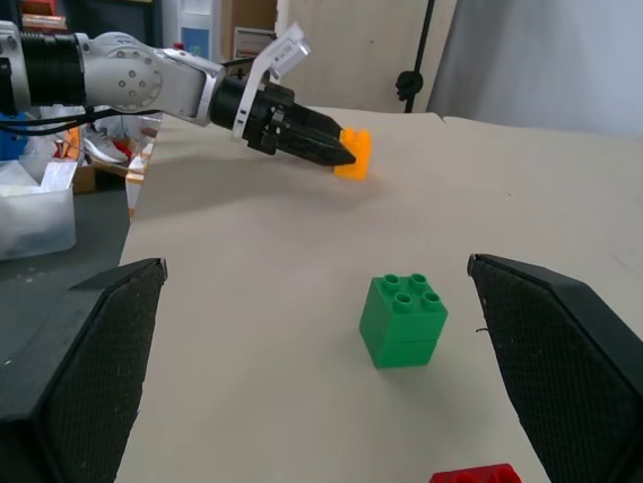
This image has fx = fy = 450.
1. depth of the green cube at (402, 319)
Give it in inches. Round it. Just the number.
9
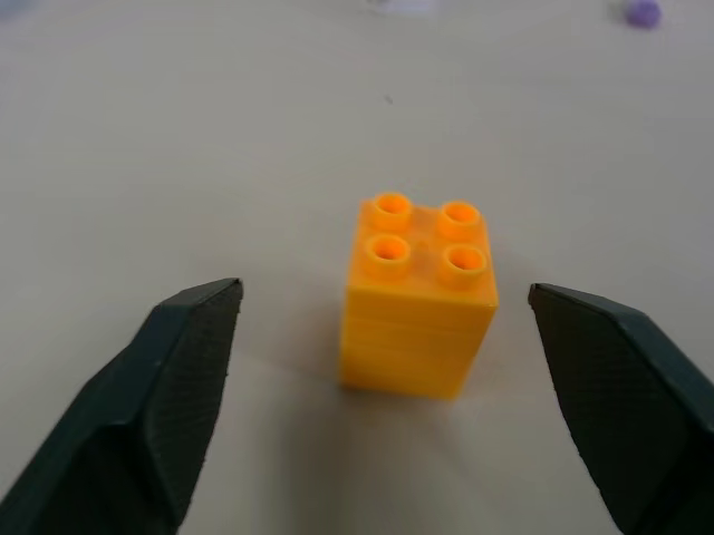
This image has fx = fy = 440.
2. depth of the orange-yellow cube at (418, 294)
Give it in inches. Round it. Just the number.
4
